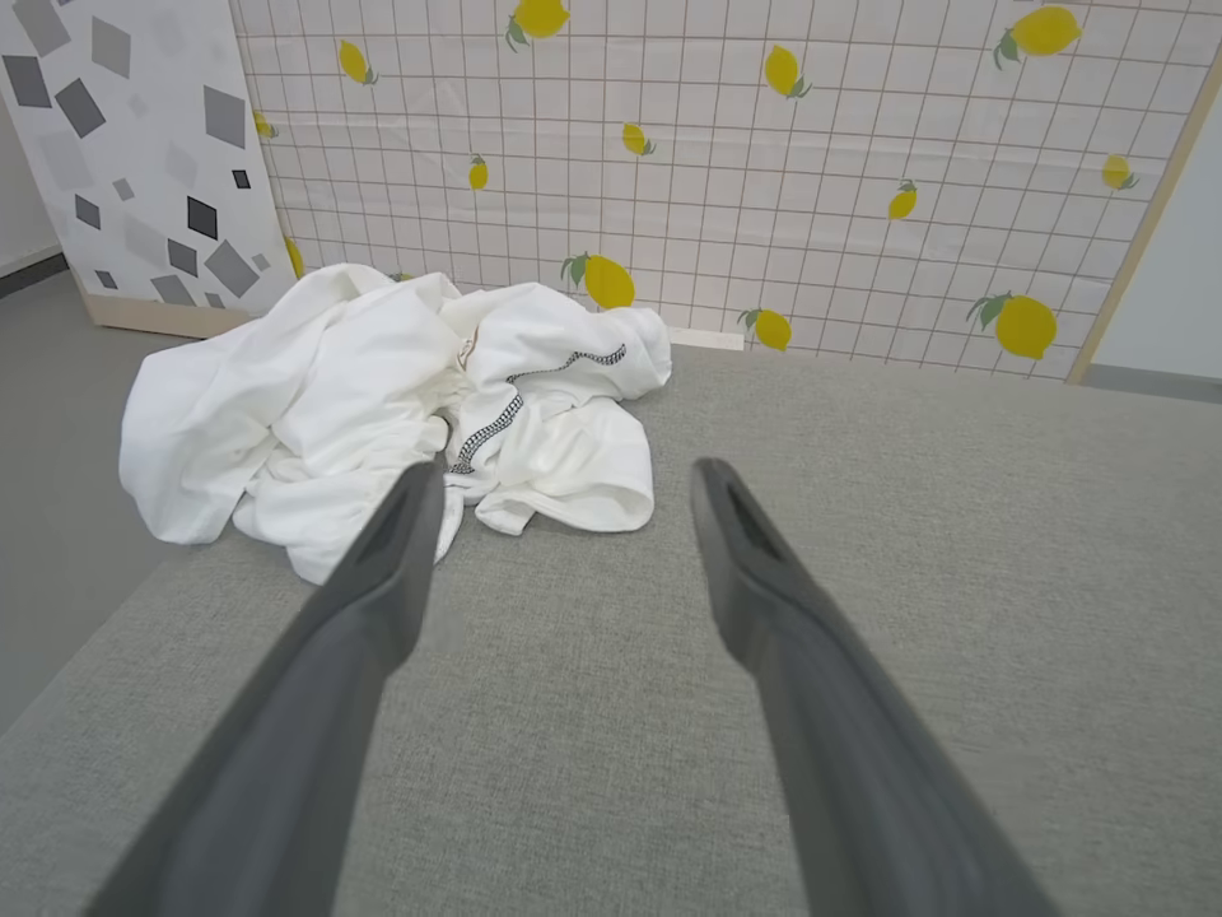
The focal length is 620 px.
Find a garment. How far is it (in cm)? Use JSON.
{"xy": [281, 418], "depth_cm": 31.3}
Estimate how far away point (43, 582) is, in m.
0.784
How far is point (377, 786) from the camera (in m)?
0.211
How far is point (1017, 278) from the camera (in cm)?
81.1
